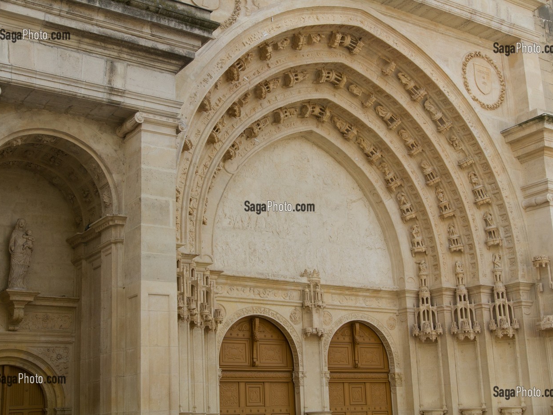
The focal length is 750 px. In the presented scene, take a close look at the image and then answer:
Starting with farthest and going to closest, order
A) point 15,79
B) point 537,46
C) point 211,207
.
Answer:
1. point 537,46
2. point 211,207
3. point 15,79

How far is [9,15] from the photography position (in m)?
7.63

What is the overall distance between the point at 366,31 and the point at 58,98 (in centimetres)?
551

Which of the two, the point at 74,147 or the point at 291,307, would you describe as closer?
the point at 74,147

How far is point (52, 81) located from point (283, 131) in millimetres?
5042

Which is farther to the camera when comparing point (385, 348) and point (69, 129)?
point (385, 348)

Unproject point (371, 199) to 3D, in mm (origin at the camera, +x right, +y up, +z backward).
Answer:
(1680, 141, -13228)

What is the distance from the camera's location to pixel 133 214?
8.28 metres

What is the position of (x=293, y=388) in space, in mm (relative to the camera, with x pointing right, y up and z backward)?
(262, -2777, -11499)

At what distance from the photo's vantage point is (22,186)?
9386mm

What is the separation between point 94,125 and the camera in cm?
856

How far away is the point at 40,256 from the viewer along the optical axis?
9323mm

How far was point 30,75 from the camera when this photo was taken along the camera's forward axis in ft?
25.2

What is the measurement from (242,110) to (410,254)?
412 centimetres

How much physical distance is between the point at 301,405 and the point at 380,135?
4.70 metres

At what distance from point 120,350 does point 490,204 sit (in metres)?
7.42

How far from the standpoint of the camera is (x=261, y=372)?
11.3m

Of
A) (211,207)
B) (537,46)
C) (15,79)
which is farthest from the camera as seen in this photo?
(537,46)

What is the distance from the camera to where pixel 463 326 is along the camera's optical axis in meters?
12.4

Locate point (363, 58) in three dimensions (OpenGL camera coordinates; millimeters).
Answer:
(1423, 2438, -12292)

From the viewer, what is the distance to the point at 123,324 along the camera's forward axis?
8.08 meters

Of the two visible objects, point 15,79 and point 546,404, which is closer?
point 15,79

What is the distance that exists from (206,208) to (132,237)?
9.25ft
